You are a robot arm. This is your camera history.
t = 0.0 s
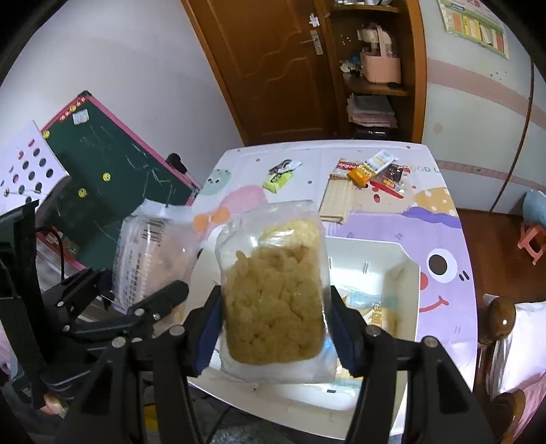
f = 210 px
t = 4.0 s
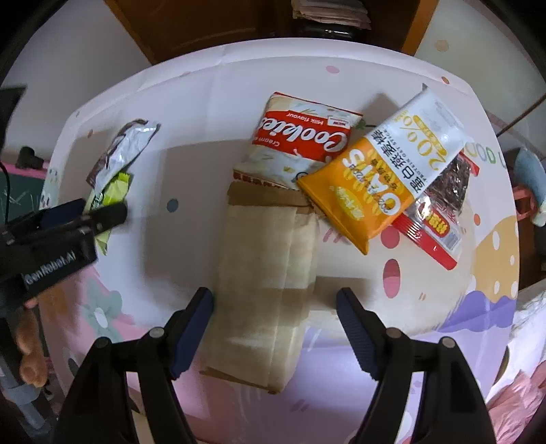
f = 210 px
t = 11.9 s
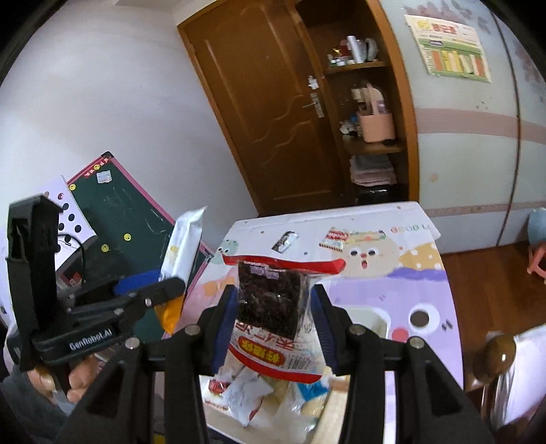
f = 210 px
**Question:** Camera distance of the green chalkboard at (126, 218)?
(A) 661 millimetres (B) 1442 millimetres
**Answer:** A

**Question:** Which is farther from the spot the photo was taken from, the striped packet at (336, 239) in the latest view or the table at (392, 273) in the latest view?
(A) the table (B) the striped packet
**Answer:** B

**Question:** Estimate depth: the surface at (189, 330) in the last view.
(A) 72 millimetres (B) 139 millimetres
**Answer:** A

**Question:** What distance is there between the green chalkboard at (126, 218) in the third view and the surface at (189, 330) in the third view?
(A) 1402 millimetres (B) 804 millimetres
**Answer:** B

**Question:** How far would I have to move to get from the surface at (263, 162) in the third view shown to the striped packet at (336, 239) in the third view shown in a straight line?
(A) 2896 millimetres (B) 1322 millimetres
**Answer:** B

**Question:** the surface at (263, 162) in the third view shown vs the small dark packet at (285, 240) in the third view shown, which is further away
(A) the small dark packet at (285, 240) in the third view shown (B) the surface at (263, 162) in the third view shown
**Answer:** B

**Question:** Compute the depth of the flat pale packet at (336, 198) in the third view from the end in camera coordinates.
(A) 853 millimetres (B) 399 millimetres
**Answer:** B

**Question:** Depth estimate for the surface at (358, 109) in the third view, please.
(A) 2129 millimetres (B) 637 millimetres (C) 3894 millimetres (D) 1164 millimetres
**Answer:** D

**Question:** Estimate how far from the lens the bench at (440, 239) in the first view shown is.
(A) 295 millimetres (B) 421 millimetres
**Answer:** A

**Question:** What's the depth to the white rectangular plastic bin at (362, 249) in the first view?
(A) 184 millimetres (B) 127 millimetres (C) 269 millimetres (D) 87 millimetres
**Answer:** C

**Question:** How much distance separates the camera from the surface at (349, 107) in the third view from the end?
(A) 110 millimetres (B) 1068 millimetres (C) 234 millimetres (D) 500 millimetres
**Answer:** B

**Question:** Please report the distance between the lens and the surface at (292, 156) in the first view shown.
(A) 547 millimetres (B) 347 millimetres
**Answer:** A

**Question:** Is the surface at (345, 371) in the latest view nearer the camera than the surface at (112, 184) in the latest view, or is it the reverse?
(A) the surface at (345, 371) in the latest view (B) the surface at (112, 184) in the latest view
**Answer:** A

